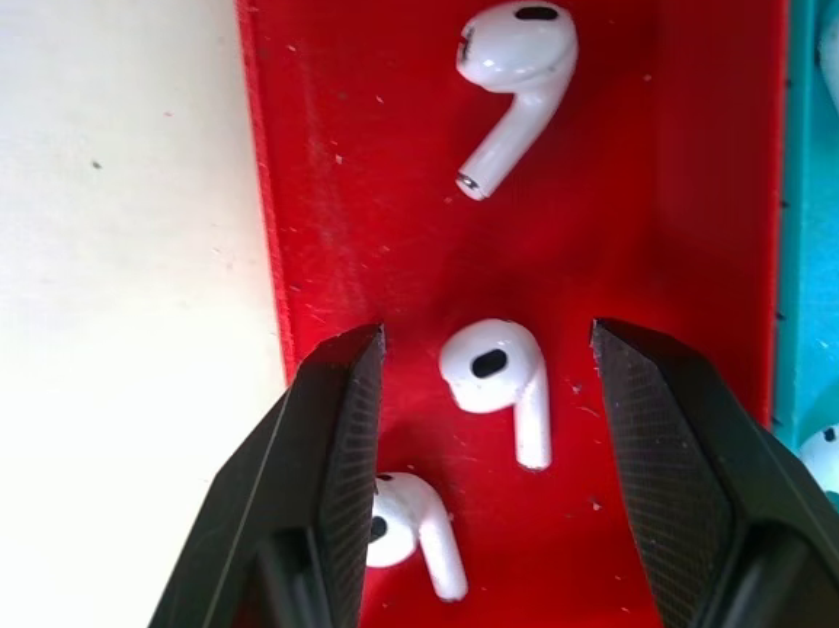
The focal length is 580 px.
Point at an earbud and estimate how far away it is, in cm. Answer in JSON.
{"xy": [518, 48], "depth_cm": 8.7}
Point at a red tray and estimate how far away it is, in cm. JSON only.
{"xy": [637, 212], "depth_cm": 10.6}
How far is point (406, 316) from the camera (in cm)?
10.6
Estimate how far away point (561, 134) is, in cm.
10.2
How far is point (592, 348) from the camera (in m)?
0.109
